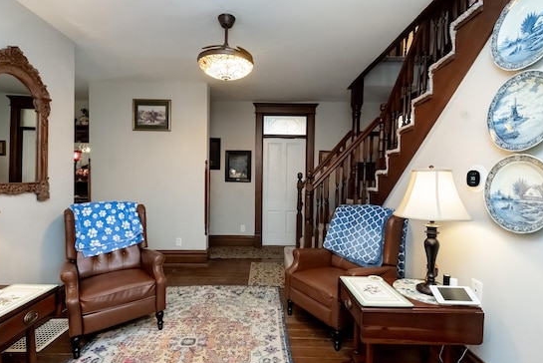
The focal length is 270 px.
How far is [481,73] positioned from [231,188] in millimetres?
3926

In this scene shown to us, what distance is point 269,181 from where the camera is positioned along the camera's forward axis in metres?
5.02

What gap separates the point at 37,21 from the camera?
87.1 inches

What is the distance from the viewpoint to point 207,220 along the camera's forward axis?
3.99m

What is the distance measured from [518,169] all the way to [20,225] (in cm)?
339

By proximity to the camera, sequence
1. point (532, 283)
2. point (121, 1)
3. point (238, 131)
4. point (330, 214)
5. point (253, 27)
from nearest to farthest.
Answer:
point (532, 283)
point (121, 1)
point (253, 27)
point (330, 214)
point (238, 131)

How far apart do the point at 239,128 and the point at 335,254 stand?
3.10 meters

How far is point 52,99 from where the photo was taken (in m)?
2.41

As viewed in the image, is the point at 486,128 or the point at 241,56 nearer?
the point at 486,128

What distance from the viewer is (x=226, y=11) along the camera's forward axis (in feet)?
6.99

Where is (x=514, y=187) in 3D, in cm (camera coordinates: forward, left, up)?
(147, -126, -3)

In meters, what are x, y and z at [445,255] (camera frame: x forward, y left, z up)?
(2.00, -1.25, -0.53)

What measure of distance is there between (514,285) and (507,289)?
0.05m

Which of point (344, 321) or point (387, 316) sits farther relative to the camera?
point (344, 321)

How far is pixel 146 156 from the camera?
3.87 m

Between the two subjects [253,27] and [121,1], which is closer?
[121,1]

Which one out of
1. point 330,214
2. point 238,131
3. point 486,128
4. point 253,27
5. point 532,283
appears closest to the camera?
point 532,283

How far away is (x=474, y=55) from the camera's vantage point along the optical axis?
177 cm

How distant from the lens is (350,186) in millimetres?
3380

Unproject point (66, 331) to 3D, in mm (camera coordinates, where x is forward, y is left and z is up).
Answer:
(2227, 1754, -1277)

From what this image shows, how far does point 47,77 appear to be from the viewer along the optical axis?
2.35 metres

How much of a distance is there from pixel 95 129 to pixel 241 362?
3.63 metres

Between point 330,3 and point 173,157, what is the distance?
2.80 m
